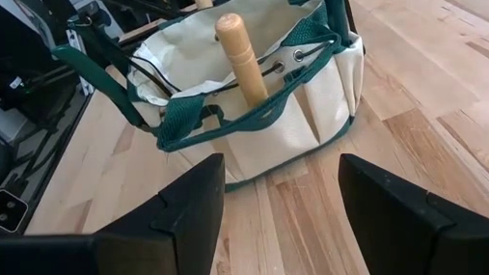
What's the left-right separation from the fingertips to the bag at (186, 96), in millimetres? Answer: Probably 65 millimetres to the left.
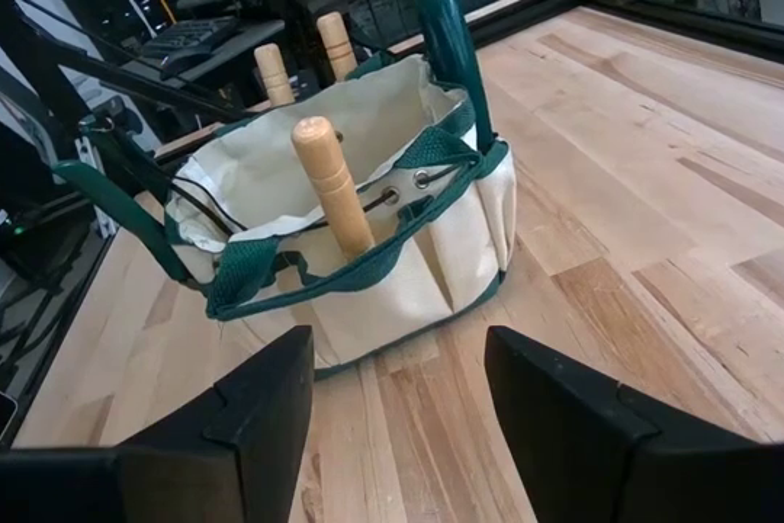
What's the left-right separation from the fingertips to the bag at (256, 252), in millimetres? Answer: Probably 64 millimetres to the left.
